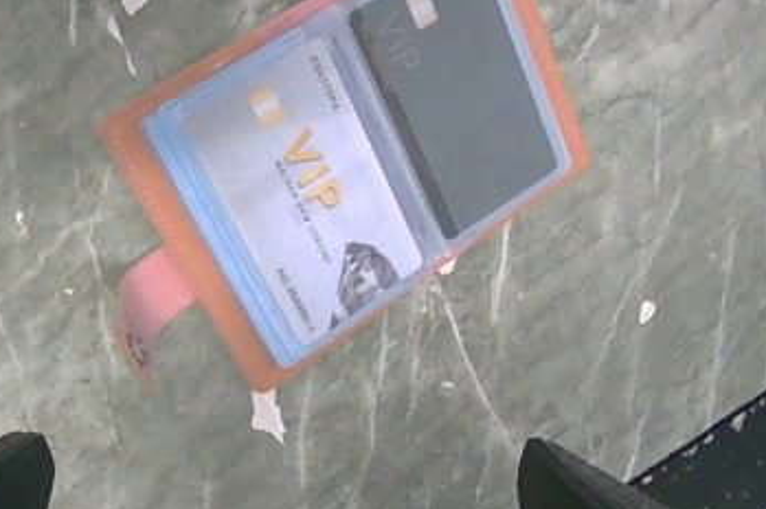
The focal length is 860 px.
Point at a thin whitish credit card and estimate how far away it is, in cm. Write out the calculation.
Pixel: (282, 145)
Edge pixels: (250, 78), (368, 306)
Size in the image = √((368 - 250)² + (306 - 78)²) = 257 px
Actual size ≈ 8.5 cm
Depth = focal length · actual size / size in the image = 860 · 8.5 / 257 = 28.4 cm
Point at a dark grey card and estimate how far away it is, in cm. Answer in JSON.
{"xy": [433, 36], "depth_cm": 29.1}
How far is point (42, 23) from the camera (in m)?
0.245
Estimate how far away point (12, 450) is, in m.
0.132
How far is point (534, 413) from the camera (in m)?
0.355
